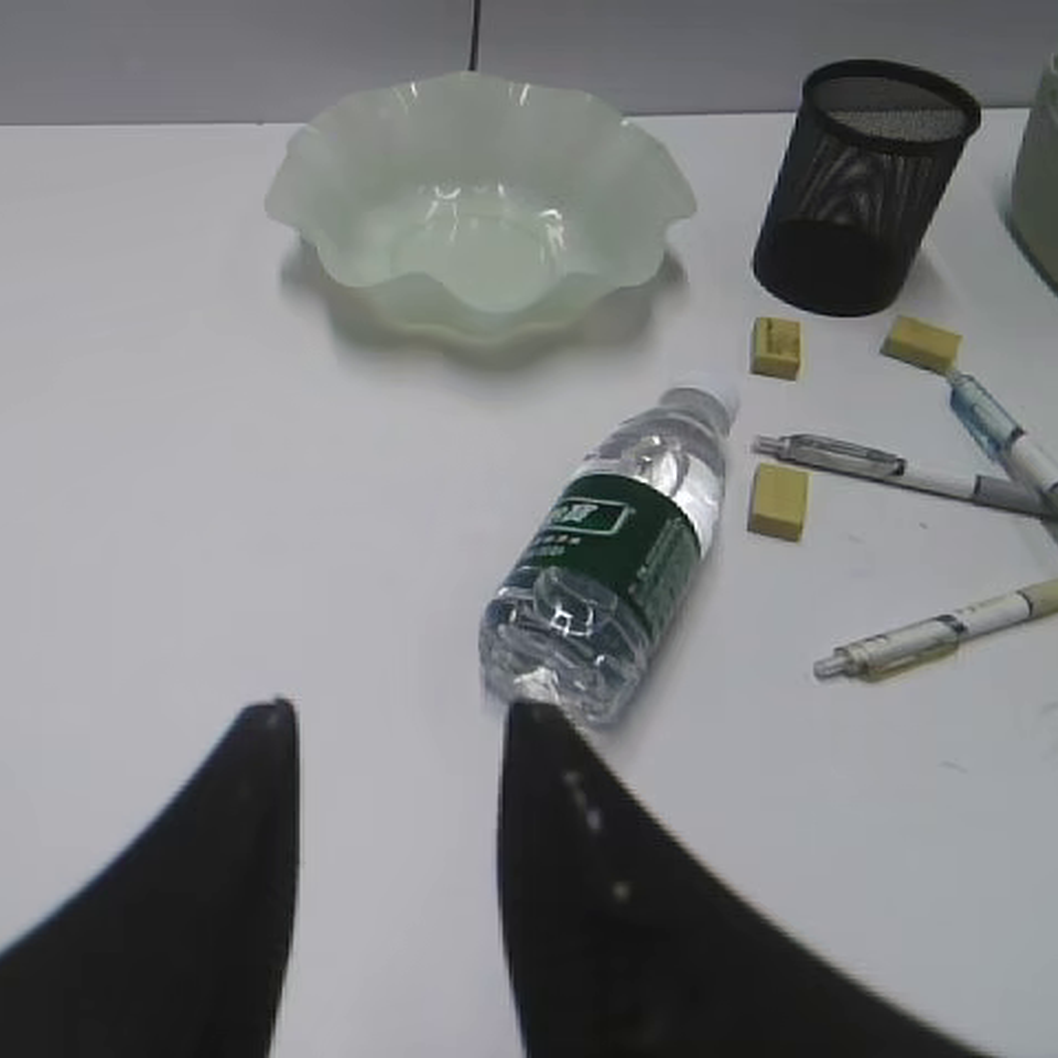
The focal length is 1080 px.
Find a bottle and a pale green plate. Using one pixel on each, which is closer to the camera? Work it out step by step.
Bottle: at (576, 622), depth ≈ 37.1 cm
Pale green plate: at (483, 203), depth ≈ 63.0 cm
Comparison: 37.1 < 63.0
Closer to the camera: bottle
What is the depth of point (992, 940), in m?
0.348
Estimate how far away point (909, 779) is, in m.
0.386
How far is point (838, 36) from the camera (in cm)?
68.6
